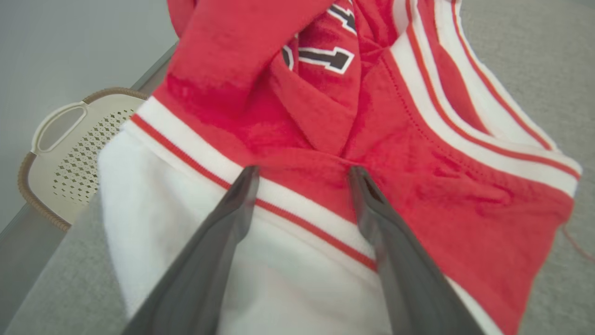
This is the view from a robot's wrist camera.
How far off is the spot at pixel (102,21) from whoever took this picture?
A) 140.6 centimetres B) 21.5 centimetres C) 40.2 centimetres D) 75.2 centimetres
C
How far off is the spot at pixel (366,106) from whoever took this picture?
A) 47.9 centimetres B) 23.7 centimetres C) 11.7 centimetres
C
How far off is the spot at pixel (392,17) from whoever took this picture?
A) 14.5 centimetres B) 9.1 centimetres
A
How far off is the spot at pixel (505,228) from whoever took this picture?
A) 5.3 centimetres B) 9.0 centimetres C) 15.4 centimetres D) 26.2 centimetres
B
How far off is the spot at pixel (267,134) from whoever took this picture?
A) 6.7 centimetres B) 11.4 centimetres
B
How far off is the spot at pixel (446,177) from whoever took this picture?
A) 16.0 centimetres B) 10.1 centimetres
B
